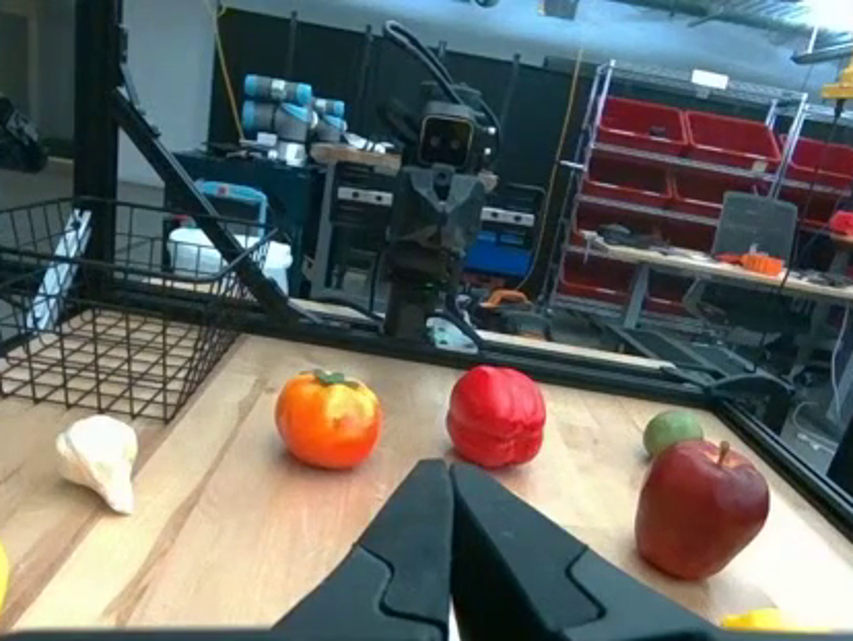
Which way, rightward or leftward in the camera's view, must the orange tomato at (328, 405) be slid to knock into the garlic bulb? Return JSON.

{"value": "leftward"}

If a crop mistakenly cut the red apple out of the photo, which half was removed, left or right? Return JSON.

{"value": "right"}

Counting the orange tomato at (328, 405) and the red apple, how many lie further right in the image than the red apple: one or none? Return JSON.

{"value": "none"}

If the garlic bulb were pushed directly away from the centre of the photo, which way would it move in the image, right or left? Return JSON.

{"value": "left"}

